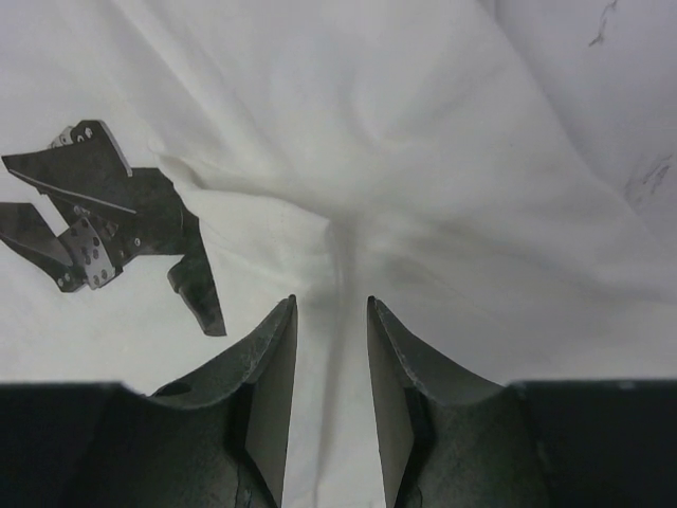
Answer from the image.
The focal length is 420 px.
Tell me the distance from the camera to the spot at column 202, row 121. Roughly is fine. about 6 in
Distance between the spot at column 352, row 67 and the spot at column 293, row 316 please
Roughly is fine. about 3 in
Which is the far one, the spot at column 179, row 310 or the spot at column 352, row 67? the spot at column 179, row 310
